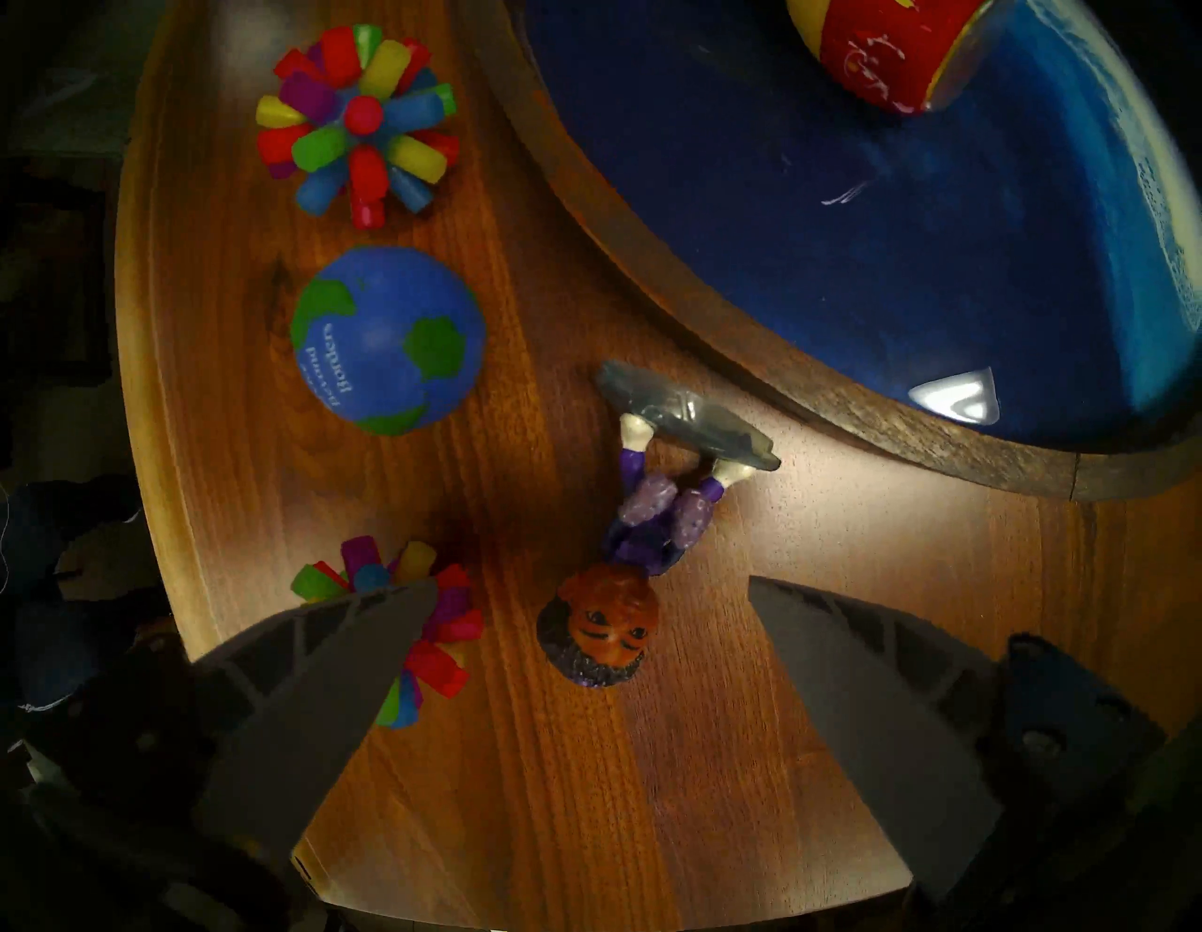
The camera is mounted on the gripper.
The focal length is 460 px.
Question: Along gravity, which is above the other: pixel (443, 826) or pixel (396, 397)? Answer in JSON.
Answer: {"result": "pixel (396, 397)"}

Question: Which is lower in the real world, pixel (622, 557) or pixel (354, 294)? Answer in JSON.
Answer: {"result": "pixel (622, 557)"}

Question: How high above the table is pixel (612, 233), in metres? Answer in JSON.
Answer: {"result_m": 0.046}

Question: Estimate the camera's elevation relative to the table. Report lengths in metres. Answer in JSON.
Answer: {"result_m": 0.182}

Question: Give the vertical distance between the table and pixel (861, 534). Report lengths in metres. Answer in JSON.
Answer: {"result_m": 0.000}

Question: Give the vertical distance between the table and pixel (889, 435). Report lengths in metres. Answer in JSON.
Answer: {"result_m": 0.048}

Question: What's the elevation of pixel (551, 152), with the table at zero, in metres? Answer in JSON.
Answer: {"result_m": 0.045}

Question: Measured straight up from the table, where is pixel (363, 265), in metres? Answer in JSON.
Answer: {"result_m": 0.057}

